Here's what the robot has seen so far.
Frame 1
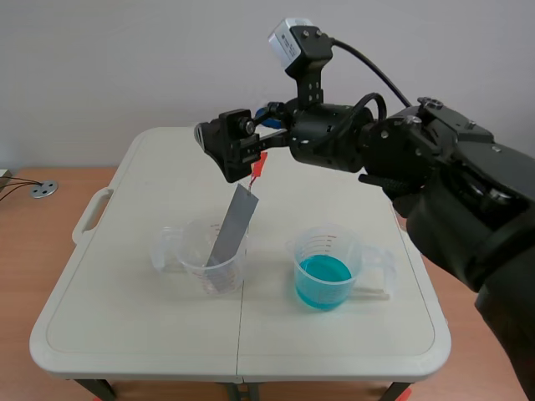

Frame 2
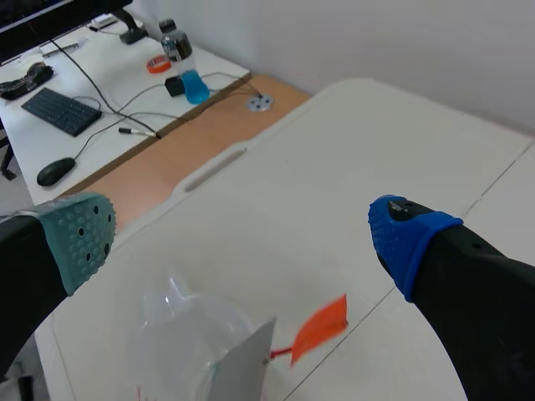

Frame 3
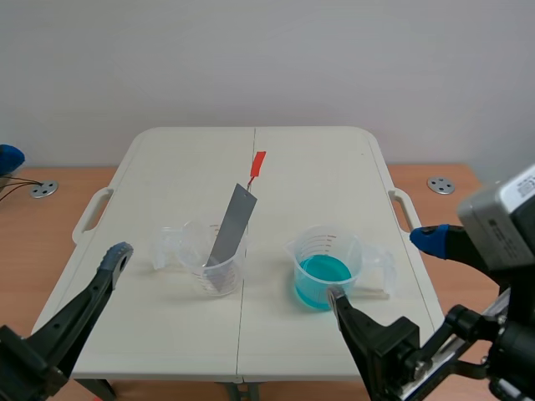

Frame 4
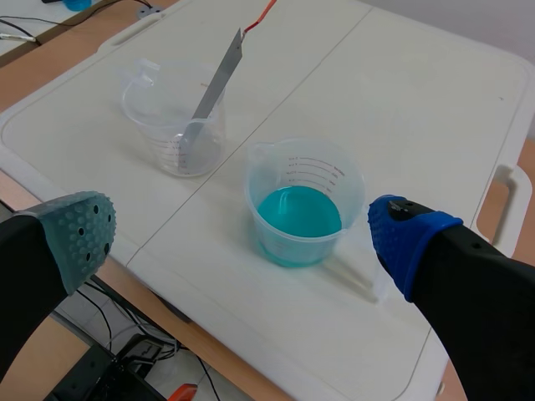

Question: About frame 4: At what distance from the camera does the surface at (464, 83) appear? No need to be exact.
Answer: Roughly 451 millimetres

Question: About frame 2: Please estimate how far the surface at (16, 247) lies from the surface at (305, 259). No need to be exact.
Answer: Roughly 280 millimetres

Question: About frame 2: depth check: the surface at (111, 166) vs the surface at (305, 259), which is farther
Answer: The surface at (111, 166)

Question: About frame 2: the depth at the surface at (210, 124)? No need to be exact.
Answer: Roughly 886 millimetres

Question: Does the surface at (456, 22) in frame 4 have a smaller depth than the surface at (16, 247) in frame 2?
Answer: No

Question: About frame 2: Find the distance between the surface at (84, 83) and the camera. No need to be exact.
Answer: Roughly 1192 millimetres

